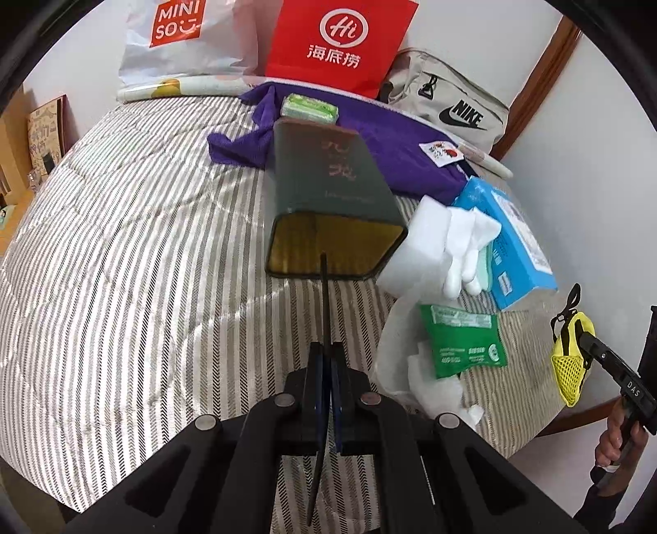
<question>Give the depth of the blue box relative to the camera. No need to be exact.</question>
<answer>199 millimetres</answer>
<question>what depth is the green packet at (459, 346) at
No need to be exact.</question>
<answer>166 millimetres</answer>
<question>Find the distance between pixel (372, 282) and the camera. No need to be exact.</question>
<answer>191 millimetres</answer>
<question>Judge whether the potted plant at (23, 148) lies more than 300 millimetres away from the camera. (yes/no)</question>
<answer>not visible</answer>
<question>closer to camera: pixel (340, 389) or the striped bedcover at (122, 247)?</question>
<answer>pixel (340, 389)</answer>
